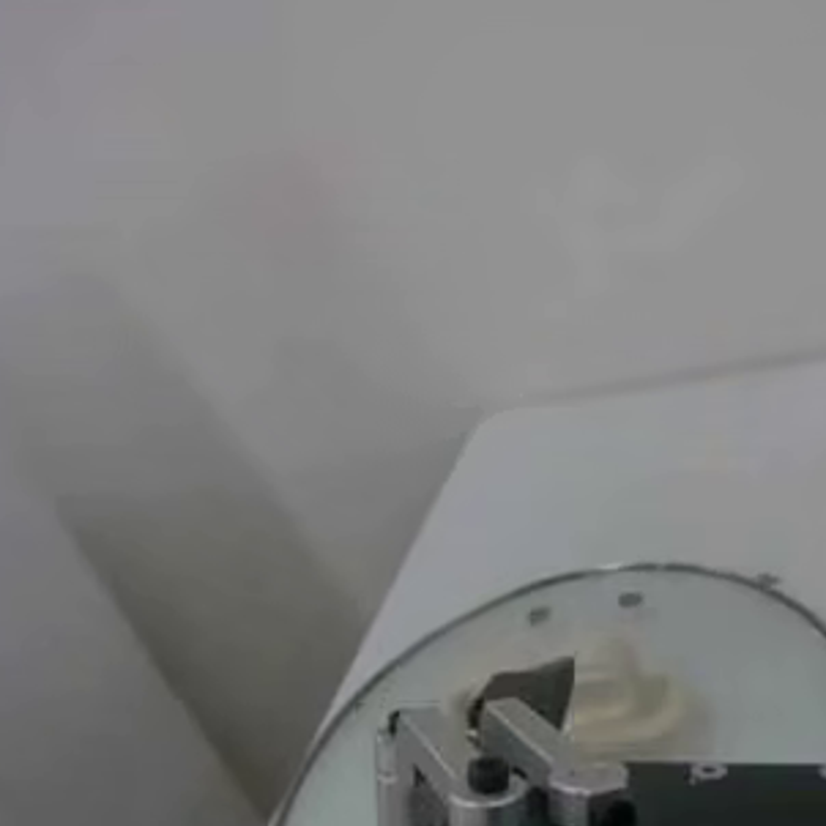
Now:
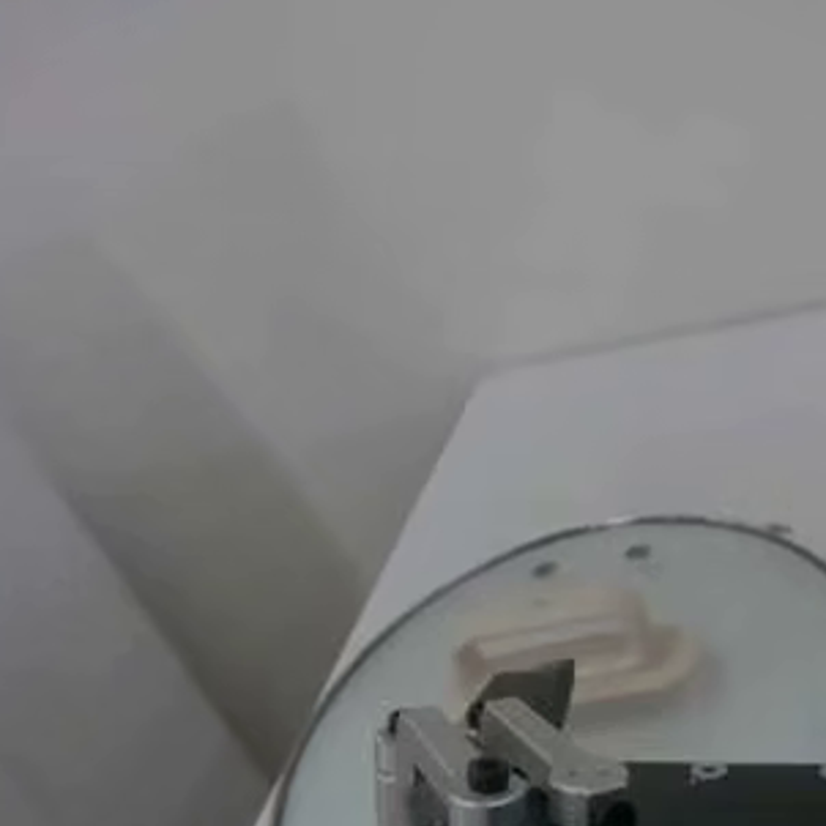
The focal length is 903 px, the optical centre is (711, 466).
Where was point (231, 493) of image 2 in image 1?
[229, 524]
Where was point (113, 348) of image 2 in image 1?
[119, 380]
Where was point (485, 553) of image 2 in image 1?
[482, 596]
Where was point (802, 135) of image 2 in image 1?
[800, 192]
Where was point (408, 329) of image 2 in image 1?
[411, 369]
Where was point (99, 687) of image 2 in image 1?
[92, 717]
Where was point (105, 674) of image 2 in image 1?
[98, 703]
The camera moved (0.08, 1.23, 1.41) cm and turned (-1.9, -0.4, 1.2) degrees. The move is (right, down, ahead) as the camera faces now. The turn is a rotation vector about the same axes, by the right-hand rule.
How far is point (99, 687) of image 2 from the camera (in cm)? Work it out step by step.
Match in image 1: (92, 717)
Lens distortion: too large to triangulate
Depth ≈ 72.1 cm
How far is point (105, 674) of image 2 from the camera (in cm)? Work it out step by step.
Match in image 1: (98, 703)
Lens distortion: too large to triangulate
Depth ≈ 72.9 cm
